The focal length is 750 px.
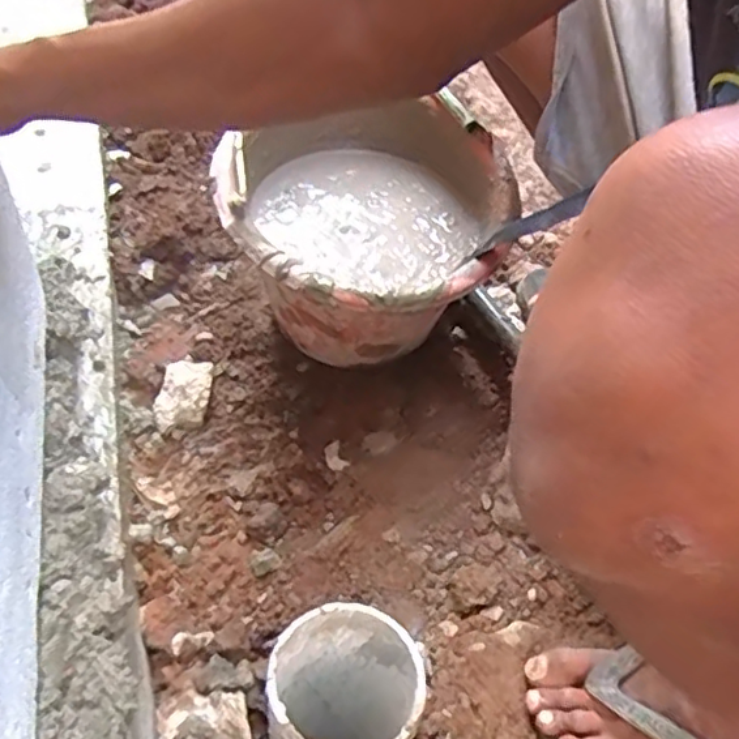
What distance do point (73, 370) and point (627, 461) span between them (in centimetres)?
61.0

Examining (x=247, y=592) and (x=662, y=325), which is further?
(x=247, y=592)

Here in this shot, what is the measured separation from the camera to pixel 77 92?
443mm

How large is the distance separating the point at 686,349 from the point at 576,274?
3.9cm

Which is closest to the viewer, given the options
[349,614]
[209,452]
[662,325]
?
[662,325]

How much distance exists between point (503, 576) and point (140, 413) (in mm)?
373

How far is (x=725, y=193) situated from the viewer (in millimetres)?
162

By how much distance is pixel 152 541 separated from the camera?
65.4cm

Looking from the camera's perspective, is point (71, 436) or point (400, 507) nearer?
point (71, 436)

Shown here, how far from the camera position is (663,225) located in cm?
16.9

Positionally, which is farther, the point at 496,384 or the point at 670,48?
the point at 496,384

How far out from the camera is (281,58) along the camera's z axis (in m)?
0.408

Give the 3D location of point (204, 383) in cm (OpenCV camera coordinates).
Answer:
(-16.4, 1.4, 74.6)

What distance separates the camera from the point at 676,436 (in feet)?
0.529

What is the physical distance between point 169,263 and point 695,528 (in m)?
0.759

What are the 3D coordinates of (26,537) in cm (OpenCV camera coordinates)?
(-23.1, 11.3, 50.5)

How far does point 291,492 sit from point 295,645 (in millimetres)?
163

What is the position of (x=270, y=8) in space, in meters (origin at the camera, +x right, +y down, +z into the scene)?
(-0.053, -0.193, 0.402)

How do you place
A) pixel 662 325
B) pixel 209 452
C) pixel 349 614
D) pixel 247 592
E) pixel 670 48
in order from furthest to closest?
1. pixel 209 452
2. pixel 247 592
3. pixel 349 614
4. pixel 670 48
5. pixel 662 325

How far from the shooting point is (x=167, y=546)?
2.197 feet

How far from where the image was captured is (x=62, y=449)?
0.616 meters

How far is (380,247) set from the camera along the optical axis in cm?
70.5

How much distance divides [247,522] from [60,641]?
0.215m
